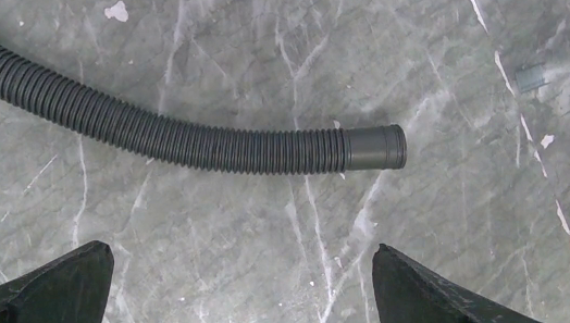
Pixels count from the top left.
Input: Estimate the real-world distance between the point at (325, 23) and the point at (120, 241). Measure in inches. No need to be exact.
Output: 7
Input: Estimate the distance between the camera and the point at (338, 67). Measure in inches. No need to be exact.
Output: 11
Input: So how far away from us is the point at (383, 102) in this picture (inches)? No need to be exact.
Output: 11
